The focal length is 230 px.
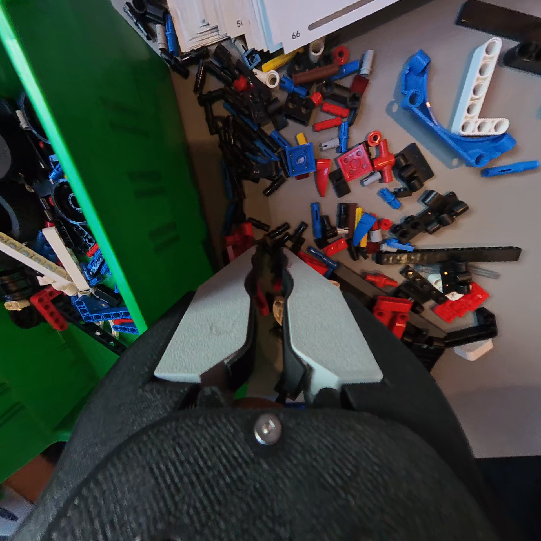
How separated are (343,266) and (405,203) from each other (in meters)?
0.06

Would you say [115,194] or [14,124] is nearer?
[115,194]

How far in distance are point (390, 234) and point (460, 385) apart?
0.16 meters

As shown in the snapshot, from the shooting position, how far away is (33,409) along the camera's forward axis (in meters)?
0.21

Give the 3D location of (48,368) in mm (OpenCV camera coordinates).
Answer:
(-216, 96, 221)

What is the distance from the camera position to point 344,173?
141 mm

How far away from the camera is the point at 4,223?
0.17 m

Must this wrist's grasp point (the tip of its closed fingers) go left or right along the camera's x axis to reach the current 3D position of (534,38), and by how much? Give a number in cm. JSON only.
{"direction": "right", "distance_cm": 12.6}

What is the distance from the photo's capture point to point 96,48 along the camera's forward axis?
0.07 metres

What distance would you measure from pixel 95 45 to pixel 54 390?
0.29 meters

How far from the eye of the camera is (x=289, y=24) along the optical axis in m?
0.10

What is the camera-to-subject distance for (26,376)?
8.09 inches

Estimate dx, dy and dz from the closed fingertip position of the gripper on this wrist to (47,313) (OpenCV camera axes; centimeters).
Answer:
(-18.7, 5.1, 3.8)

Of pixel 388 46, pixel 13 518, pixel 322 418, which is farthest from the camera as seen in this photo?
pixel 13 518

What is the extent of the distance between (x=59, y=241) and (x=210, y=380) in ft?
0.62

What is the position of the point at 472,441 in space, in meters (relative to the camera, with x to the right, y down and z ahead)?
(0.203, 0.172, 0.228)

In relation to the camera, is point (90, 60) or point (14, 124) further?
point (14, 124)

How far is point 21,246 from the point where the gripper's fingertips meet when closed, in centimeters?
18.2

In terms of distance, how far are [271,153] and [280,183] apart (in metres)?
0.02

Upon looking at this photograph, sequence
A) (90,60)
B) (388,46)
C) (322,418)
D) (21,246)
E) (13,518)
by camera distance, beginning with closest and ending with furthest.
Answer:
(322,418)
(90,60)
(388,46)
(21,246)
(13,518)

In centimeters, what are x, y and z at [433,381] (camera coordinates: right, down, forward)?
(4.5, 3.1, 6.3)

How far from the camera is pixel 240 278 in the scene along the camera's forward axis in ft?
0.34

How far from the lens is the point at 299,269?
10.9cm

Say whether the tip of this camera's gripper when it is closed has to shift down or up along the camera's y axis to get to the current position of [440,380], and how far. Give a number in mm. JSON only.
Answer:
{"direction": "down", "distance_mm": 113}

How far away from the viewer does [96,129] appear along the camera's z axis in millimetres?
70

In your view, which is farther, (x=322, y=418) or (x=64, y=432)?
(x=64, y=432)

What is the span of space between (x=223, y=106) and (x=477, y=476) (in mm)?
180
